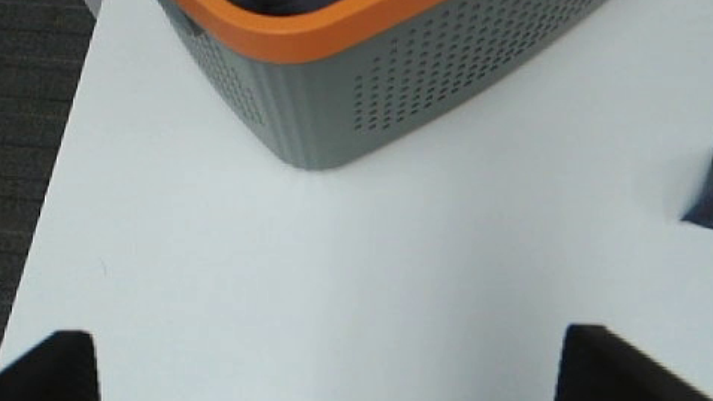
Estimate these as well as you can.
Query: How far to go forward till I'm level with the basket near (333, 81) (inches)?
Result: 10.5 in.
